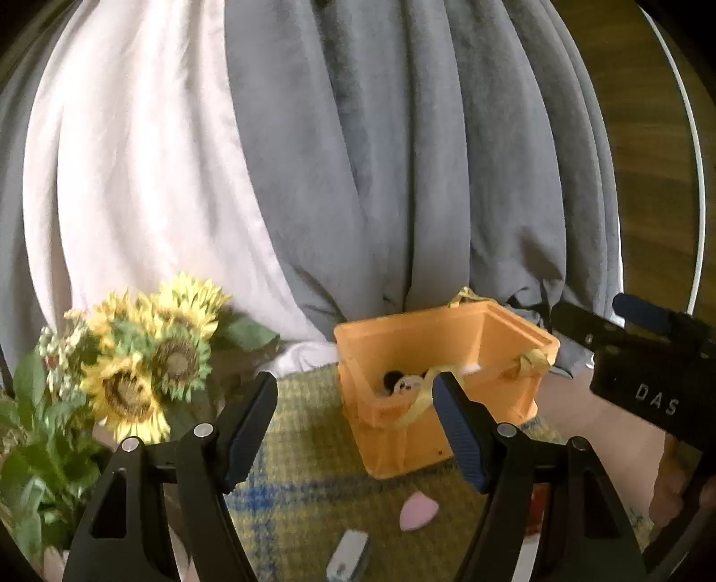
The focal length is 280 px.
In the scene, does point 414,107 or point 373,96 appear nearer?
point 373,96

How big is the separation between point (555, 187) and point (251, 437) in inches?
20.98

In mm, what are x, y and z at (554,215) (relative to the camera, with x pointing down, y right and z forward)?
(-156, 353, 372)

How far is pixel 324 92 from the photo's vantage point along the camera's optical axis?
11.23 inches

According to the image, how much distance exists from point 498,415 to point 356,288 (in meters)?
0.292

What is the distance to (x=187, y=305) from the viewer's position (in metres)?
0.277

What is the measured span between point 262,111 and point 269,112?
1.4 cm

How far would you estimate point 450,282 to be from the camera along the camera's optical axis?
1.500 feet

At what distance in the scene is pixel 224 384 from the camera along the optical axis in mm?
442

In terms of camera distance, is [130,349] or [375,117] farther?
[375,117]

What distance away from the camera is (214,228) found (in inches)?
13.86

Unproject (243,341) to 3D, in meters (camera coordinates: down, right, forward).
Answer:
(0.053, -0.154, 0.360)

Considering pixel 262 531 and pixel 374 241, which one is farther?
pixel 374 241

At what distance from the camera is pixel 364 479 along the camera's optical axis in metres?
0.303

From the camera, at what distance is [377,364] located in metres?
0.438

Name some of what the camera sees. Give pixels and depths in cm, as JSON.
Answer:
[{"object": "yellow-and-blue checked mat", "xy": [309, 475], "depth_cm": 31.0}, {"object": "black-and-white plush toy", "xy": [405, 384], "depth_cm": 39.6}, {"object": "pink egg-shaped sponge", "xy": [419, 511], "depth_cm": 22.8}, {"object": "orange storage box", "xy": [403, 443], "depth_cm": 28.1}]

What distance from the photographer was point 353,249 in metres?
0.397

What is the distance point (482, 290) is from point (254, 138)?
51.8 centimetres
